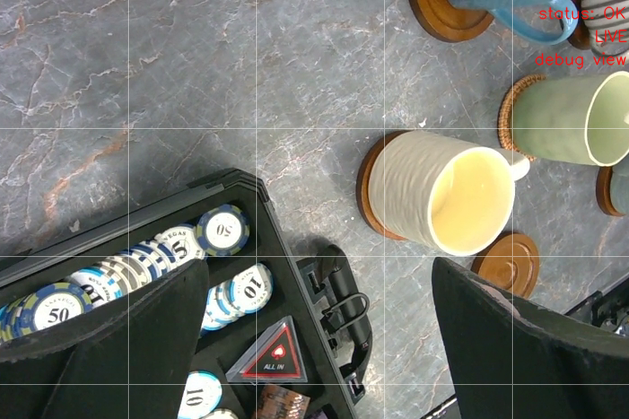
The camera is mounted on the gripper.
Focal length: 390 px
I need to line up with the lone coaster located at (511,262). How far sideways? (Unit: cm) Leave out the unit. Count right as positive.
23.5

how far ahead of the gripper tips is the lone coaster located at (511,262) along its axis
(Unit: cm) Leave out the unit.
17.7

